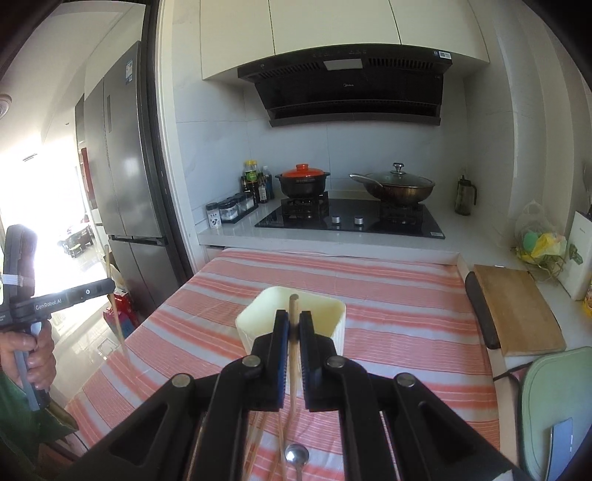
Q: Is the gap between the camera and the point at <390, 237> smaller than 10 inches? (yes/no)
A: no
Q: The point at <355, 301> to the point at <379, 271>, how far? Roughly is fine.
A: Somewhere around 6 inches.
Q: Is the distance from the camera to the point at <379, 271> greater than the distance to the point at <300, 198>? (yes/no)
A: no
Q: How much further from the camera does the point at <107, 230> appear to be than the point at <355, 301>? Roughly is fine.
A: I'd say 27 inches.
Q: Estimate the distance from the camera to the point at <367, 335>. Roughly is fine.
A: Estimated at 18 inches.
